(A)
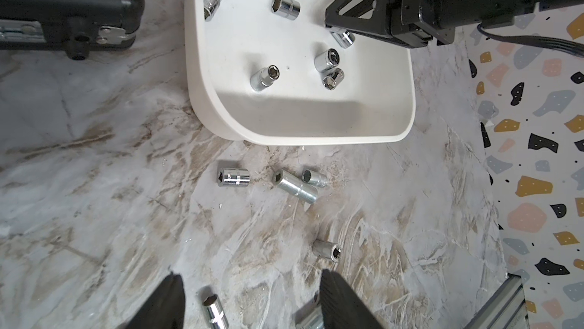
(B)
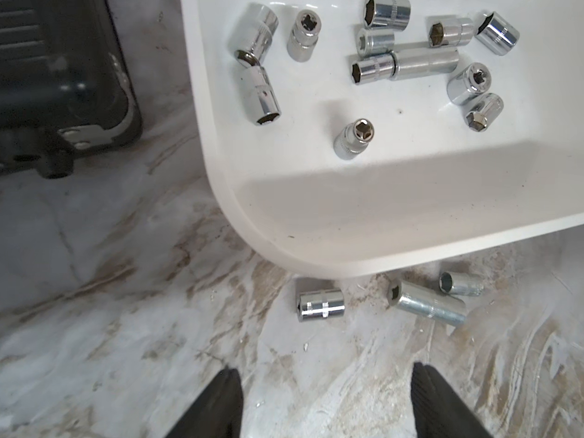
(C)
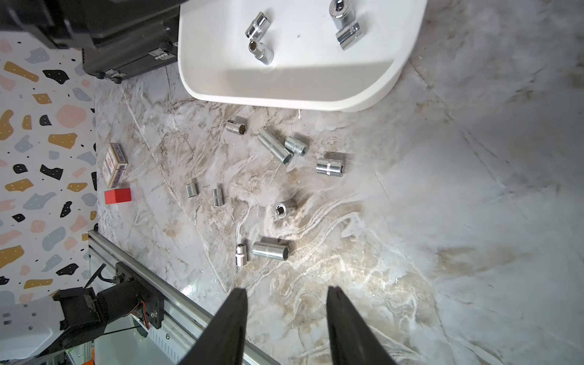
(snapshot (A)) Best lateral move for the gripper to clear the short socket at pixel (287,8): left.
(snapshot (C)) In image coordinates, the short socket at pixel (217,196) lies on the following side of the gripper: left.
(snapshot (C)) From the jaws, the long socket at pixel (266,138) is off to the left as seen in the photo.
